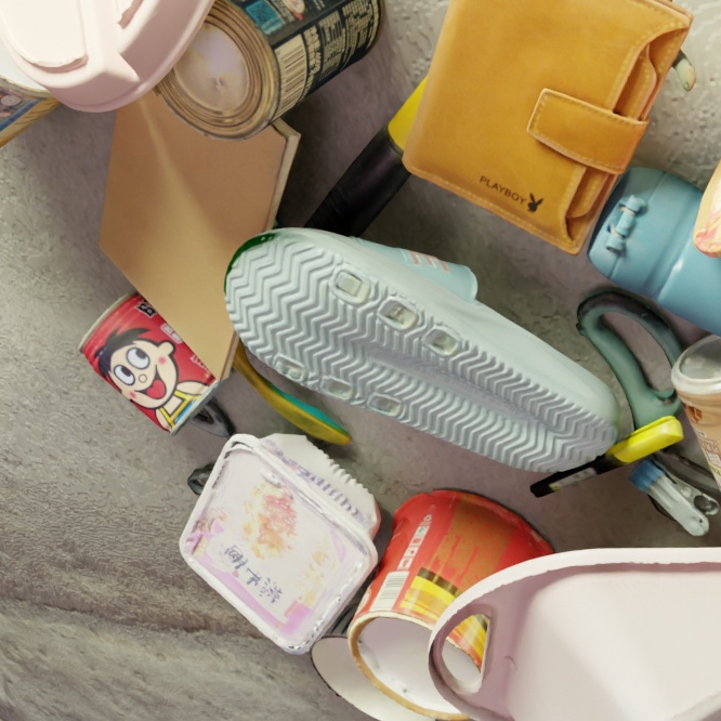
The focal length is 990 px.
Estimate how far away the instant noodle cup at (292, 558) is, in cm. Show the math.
Edge pixels: (211, 471), (358, 592)
Physical span: about 14.4 cm
Span in the image = sqrt((358 - 211)^2 + (592 - 471)^2) = 190 px
Distance from the camera = focal length * physical span / span in the image = 990 * 14.4 / 190 = 75.0 cm
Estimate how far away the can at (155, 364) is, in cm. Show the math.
Edge pixels: (105, 310), (224, 436)
Physical span: about 12.7 cm
Span in the image = sqrt((224 - 105)^2 + (436 - 310)^2) = 173 px
Distance from the camera = focal length * physical span / span in the image = 990 * 12.7 / 173 = 72.7 cm
